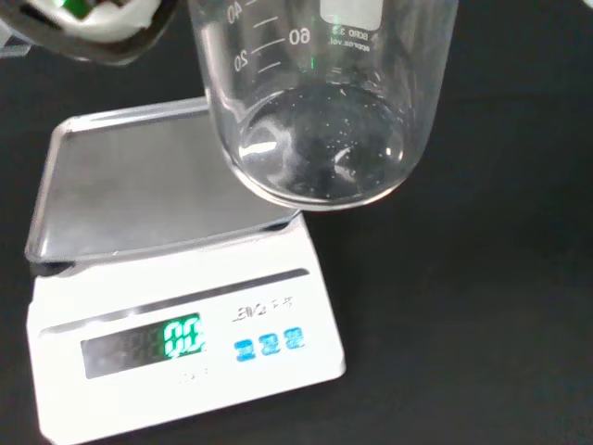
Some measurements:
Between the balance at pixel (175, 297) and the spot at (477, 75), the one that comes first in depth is the balance at pixel (175, 297).
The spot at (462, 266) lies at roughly 42.7 centimeters from the camera.
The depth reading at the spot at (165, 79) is 64.5 centimeters.
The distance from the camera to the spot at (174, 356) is 35.9 centimeters.
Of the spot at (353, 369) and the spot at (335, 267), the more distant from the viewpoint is the spot at (335, 267).
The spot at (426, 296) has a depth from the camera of 41.2 centimeters.
